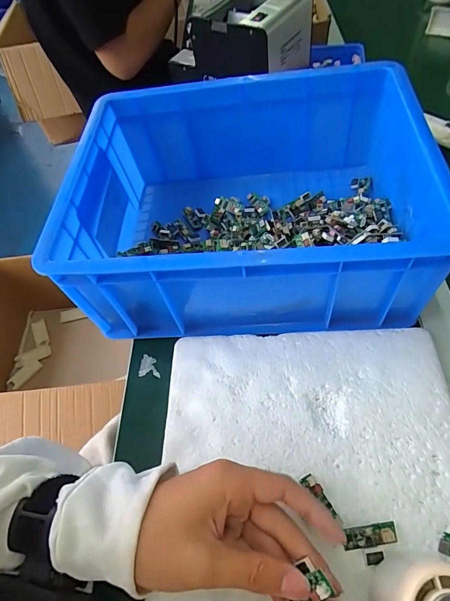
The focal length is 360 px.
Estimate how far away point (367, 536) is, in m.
0.253
